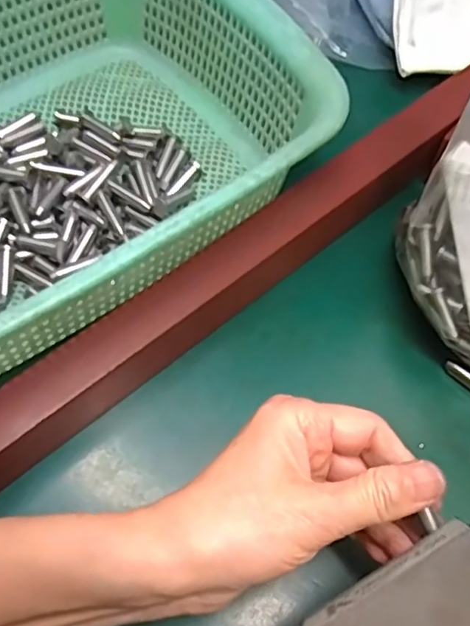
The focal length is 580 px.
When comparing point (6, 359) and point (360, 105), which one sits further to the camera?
point (360, 105)

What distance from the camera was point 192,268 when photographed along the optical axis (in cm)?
30.3

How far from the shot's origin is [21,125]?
382 mm

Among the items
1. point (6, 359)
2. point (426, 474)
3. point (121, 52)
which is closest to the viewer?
point (426, 474)

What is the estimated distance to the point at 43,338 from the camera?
284 mm

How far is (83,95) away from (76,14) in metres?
0.05

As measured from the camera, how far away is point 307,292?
0.35 metres

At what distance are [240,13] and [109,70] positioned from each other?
10.7 cm

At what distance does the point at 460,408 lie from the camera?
0.31 meters

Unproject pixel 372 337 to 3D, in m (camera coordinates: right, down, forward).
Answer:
(0.080, 0.015, 0.341)

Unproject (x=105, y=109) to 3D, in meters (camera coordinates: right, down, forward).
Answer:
(-0.085, -0.131, 0.396)

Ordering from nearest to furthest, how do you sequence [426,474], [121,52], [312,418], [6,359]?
[426,474] → [312,418] → [6,359] → [121,52]

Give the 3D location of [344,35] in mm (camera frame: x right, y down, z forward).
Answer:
(79, -197, 443)

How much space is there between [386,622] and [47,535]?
121 mm

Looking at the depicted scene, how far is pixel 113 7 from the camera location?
402mm

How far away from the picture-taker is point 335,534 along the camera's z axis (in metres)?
0.20

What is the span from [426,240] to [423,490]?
0.509 ft

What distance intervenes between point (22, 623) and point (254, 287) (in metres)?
0.20

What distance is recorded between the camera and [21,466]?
0.27 metres

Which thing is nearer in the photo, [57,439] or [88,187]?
[57,439]

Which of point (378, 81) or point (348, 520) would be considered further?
point (378, 81)

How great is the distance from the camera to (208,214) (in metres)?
0.27

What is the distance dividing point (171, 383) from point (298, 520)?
0.13m
